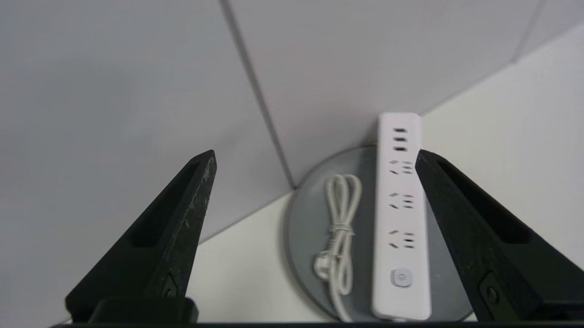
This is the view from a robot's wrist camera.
<question>distance from camera to the strip at (401, 219)?</question>
<answer>29.9cm</answer>
<question>distance from pixel (233, 75) to the strip at (401, 219)?</question>
<answer>21.4cm</answer>
<question>Work out whether pixel (233, 75) or pixel (440, 21) is the more distant one.</question>
<answer>pixel (440, 21)</answer>
